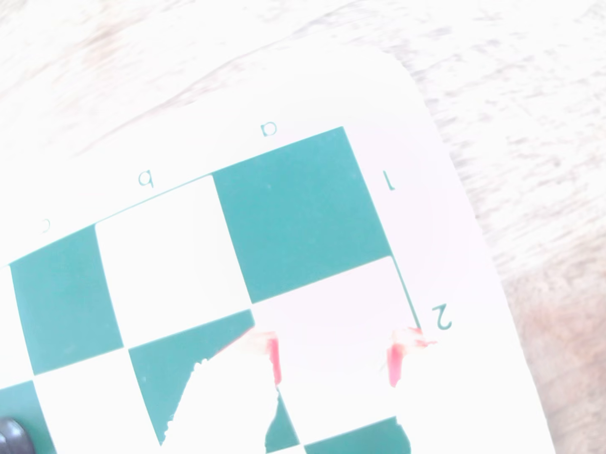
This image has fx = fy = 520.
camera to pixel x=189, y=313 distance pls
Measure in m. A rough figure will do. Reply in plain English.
Somewhere near 0.13 m.
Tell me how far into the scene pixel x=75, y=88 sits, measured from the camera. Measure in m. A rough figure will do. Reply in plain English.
About 0.15 m from the camera.
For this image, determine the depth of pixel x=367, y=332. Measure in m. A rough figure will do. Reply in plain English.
Pixel x=367, y=332 sits about 0.12 m away.
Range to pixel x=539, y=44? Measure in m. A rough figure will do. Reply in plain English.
It's 0.14 m away.
